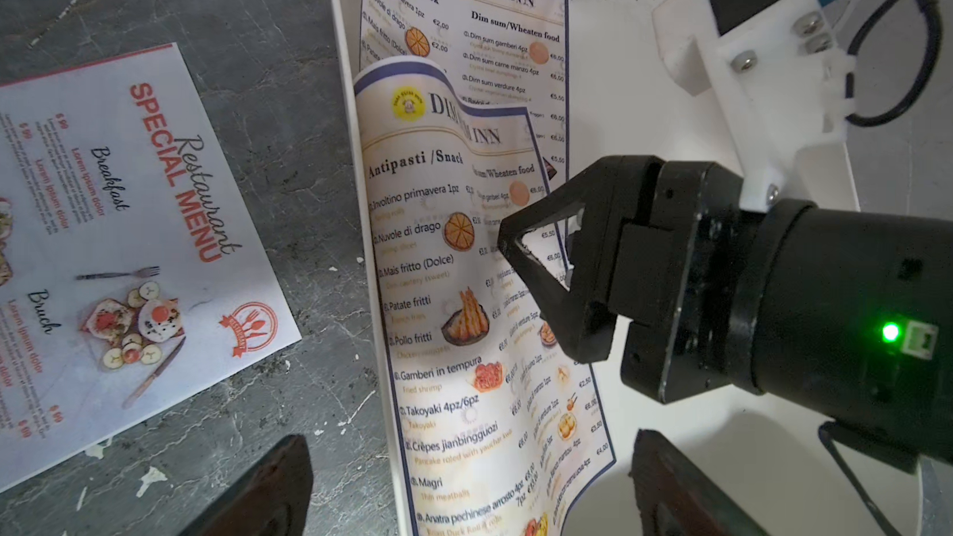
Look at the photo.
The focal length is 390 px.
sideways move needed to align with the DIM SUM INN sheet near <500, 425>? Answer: right: 0.012 meters
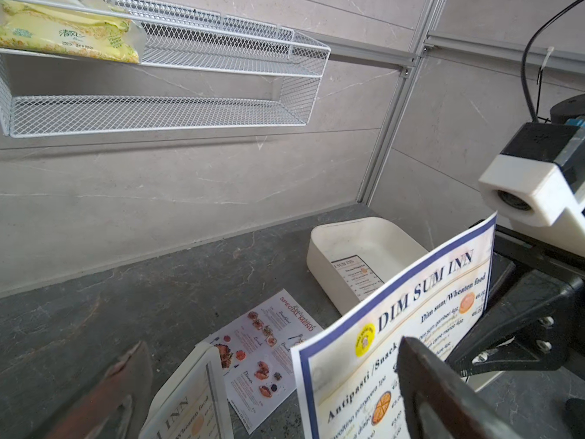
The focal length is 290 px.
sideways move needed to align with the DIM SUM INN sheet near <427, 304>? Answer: right: 0.084 meters
